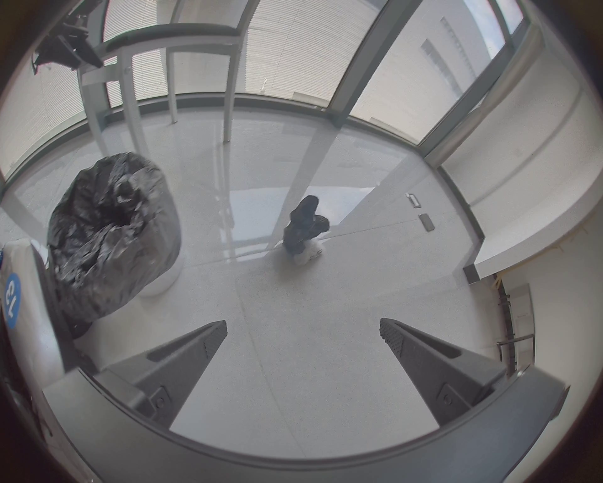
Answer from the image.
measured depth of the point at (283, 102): 80.3cm
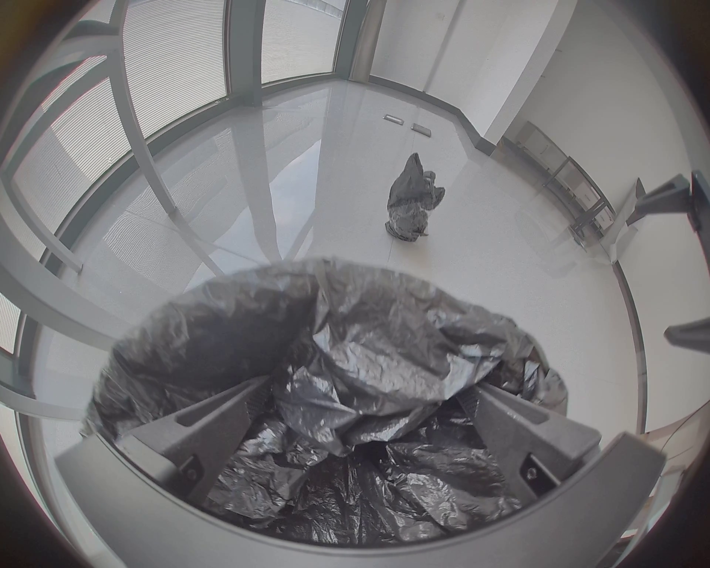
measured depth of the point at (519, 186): 90.4cm
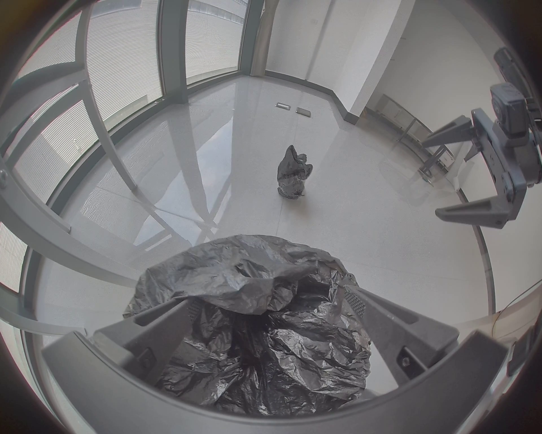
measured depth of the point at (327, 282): 13.1cm
